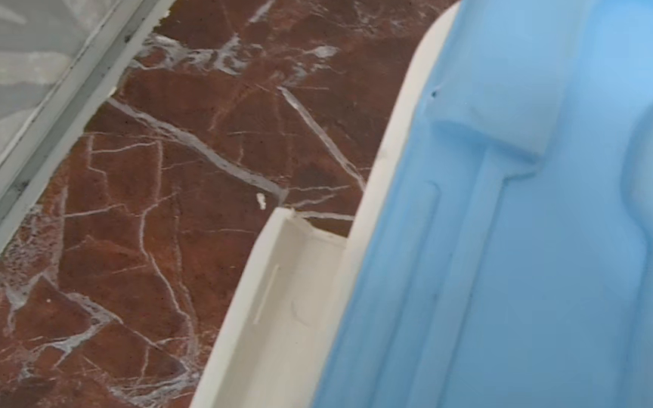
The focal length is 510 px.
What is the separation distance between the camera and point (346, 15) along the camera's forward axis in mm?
319

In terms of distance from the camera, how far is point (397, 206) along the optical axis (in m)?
0.092

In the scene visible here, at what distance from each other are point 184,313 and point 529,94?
234mm

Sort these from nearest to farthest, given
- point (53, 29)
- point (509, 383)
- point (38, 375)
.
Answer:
1. point (509, 383)
2. point (38, 375)
3. point (53, 29)

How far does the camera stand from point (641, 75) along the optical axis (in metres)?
0.100

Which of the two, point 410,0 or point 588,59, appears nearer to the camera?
point 588,59

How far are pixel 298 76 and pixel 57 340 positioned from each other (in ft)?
0.559

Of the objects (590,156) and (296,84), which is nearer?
(590,156)

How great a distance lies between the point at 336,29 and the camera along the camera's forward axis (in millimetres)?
318

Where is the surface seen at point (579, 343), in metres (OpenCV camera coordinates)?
(0.048, 0.025, 0.089)

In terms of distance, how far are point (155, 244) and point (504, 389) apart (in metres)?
0.242

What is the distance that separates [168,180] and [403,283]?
239mm

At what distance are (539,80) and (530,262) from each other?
35 mm

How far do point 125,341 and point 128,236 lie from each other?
0.160ft

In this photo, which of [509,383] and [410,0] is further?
[410,0]

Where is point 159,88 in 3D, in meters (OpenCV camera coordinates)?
(-0.085, -0.060, 0.320)

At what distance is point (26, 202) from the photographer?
31.4 cm

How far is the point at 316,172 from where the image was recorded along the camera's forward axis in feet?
0.982

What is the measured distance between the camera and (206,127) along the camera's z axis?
0.312m

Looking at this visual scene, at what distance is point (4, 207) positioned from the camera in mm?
369

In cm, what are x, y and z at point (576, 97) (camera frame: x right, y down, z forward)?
(5.4, -2.2, 10.1)

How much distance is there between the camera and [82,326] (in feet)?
0.970

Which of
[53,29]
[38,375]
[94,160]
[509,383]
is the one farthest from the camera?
[53,29]
